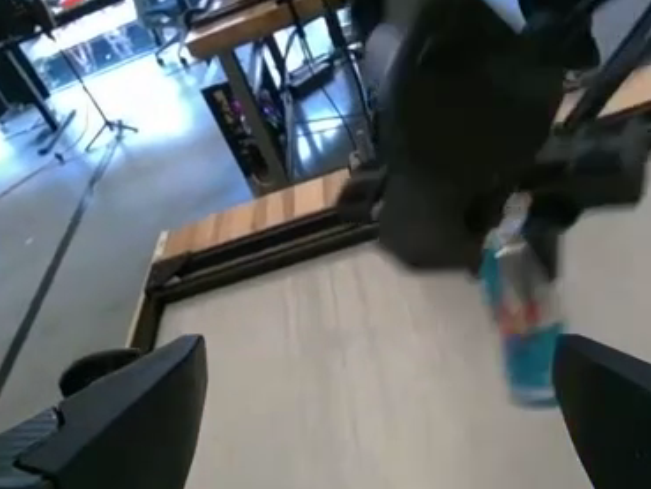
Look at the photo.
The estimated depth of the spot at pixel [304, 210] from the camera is 79.1 centimetres.
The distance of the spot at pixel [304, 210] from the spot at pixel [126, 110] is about 361.7 centimetres.
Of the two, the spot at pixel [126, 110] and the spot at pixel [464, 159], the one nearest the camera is the spot at pixel [464, 159].
